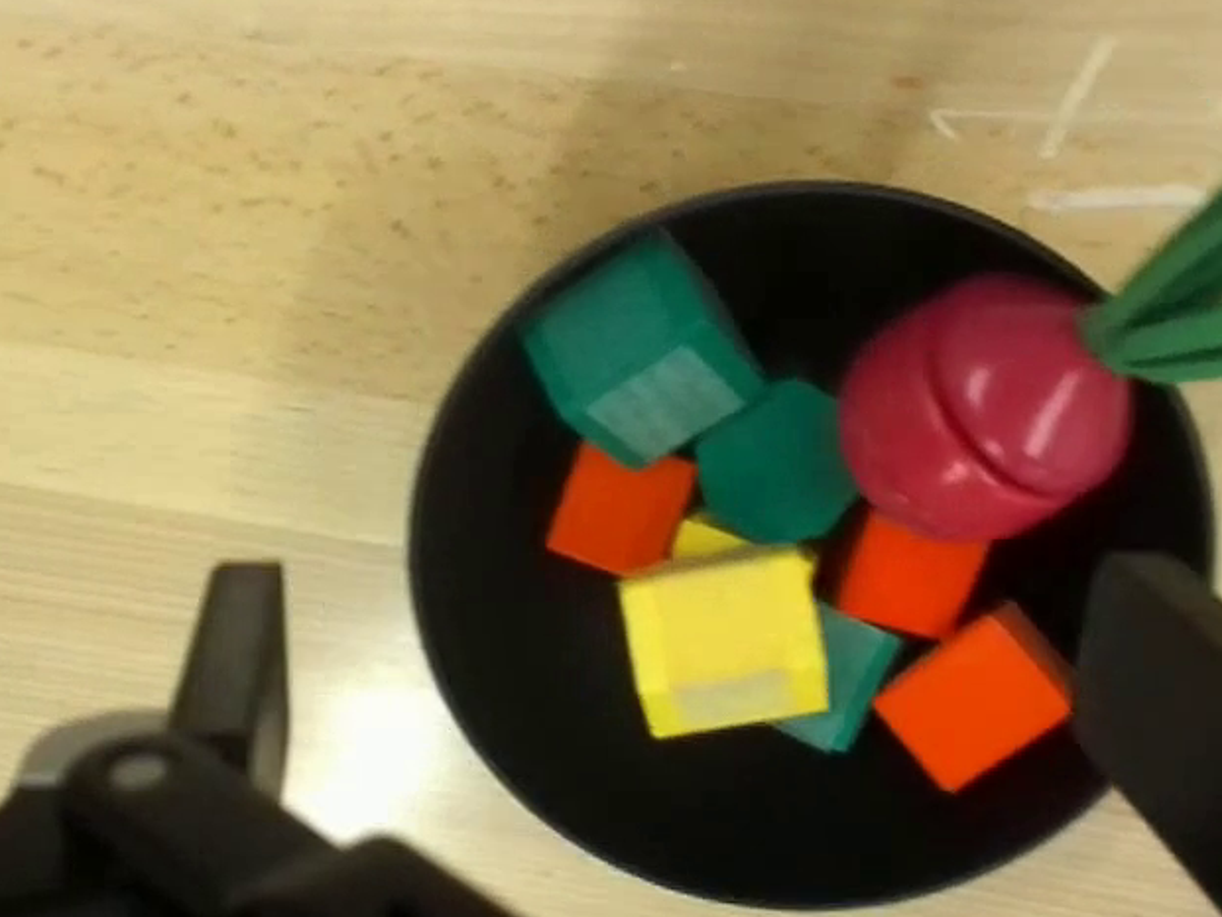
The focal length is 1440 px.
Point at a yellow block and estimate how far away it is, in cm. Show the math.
Position in the image: (727, 646)
Edges: (630, 654), (817, 626)
Size in pixels = √((817 − 630)² + (654 − 626)²) = 189 px
Actual size ≈ 4.1 cm
Depth = focal length × actual size / size in pixels = 1440 × 4.1 / 189 = 31.2 cm
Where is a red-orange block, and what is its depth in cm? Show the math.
Position in the image: (971, 705)
Edges: (909, 750), (1049, 648)
Size in pixels = √((1049 − 909)² + (750 − 648)²) = 173 px
Actual size ≈ 4.1 cm
Depth = focal length × actual size / size in pixels = 1440 × 4.1 / 173 = 34.1 cm
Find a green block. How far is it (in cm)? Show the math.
Position in the image: (638, 355)
Edges: (556, 408), (718, 304)
Size in pixels = √((718 − 556)² + (408 − 304)²) = 193 px
Actual size ≈ 3.9 cm
Depth = focal length × actual size / size in pixels = 1440 × 3.9 / 193 = 29.1 cm
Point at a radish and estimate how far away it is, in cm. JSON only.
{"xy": [988, 384], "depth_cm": 27.7}
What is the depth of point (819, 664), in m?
0.309
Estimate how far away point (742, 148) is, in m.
0.343
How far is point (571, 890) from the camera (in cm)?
43.5
